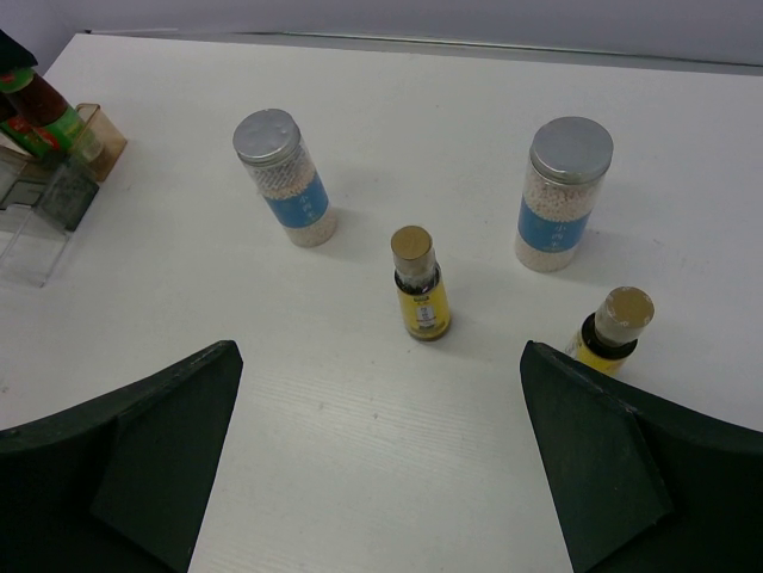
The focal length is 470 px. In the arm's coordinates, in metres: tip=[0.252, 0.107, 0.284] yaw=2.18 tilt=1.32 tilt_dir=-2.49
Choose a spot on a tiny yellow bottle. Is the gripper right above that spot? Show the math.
Tiny yellow bottle: at (422, 295)
Spot straight below the gripper: (436, 457)
Gap right in the image ≈ 0.000 m
Gap up in the image ≈ 0.107 m
Image right, in the arm's axes = (cos(yaw), sin(yaw)) = (cos(2.18), sin(2.18)) = (-0.572, 0.820)
Image up, in the arm's axes = (-sin(yaw), cos(yaw)) = (-0.820, -0.572)
Move = gap right × image right + gap up × image up = 0.000 × (-0.572, 0.820) + 0.107 × (-0.820, -0.572) = (-0.088, -0.061) m
New position = tip + move = (0.252, 0.107) + (-0.088, -0.061) = (0.164, 0.046) m
Length of the move = √((-0.088)² + (-0.061)²) = 0.107 m
Lined up (within 0.02 m)? 0.107 ≥ 0.02, so no
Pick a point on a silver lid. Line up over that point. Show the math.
Silver lid: at (570, 152)
Spot straight below the gripper: (436, 457)
Gap right in the image ≈ 0.117 m
Gap up in the image ≈ 0.192 m
Image right, in the arm's axes = (cos(yaw), sin(yaw)) = (cos(2.18), sin(2.18)) = (-0.572, 0.820)
Image up, in the arm's axes = (-sin(yaw), cos(yaw)) = (-0.820, -0.572)
Move = gap right × image right + gap up × image up = 0.117 × (-0.572, 0.820) + 0.192 × (-0.820, -0.572) = (-0.224, -0.014) m
New position = tip + move = (0.252, 0.107) + (-0.224, -0.014) = (0.028, 0.093) m
Length of the move = √((-0.224)² + (-0.014)²) = 0.224 m
Already lined up (within 0.02 m)? 0.224 ≥ 0.02, so no
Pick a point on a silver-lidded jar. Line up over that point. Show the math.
Silver-lidded jar: at (268, 143)
Spot straight below the gripper: (436, 457)
Gap right in the image ≈ -0.120 m
Gap up in the image ≈ 0.236 m
Image right, in the arm's axes = (cos(yaw), sin(yaw)) = (cos(2.18), sin(2.18)) = (-0.572, 0.820)
Image up, in the arm's axes = (-sin(yaw), cos(yaw)) = (-0.820, -0.572)
Move = gap right × image right + gap up × image up = -0.120 × (-0.572, 0.820) + 0.236 × (-0.820, -0.572) = (-0.125, -0.233) m
New position = tip + move = (0.252, 0.107) + (-0.125, -0.233) = (0.127, -0.126) m
Length of the move = √((-0.125)² + (-0.233)²) = 0.264 m
Already lined up (within 0.02 m)? 0.264 ≥ 0.02, so no
